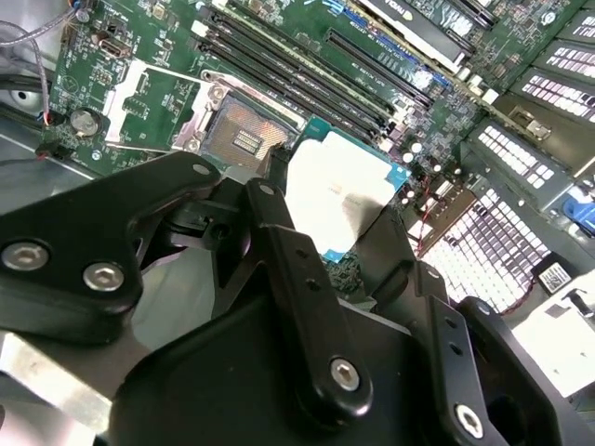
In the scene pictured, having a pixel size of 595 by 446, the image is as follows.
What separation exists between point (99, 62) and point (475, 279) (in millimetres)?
296

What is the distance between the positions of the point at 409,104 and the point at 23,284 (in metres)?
0.263

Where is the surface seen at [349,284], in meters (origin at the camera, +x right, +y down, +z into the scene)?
(0.051, 0.062, 0.361)

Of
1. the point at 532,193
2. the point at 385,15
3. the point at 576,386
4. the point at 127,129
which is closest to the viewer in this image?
the point at 385,15

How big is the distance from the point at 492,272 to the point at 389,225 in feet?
0.399

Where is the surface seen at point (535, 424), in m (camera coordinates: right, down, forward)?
(0.055, 0.046, 0.083)

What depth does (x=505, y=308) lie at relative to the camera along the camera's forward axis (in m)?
0.201

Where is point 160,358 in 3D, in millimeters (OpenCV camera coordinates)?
(-22, 23, 60)

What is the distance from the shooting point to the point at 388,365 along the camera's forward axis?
80mm

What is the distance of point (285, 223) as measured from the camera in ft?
0.331

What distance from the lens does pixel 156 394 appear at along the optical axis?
0.054 meters

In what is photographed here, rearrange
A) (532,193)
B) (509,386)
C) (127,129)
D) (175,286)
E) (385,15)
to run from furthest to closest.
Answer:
(127,129), (175,286), (532,193), (385,15), (509,386)

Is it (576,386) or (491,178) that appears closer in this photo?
(491,178)

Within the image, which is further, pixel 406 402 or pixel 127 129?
pixel 127 129

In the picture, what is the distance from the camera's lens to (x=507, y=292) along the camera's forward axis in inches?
8.23

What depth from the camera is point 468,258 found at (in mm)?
251

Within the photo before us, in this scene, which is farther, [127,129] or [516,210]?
[127,129]

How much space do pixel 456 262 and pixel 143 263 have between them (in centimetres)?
22.4

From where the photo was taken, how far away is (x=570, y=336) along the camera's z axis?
0.427 metres

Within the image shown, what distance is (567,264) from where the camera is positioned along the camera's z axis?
0.178 m

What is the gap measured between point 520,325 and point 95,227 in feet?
0.621

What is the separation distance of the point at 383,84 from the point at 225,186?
0.189 meters

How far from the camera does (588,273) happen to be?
161 millimetres
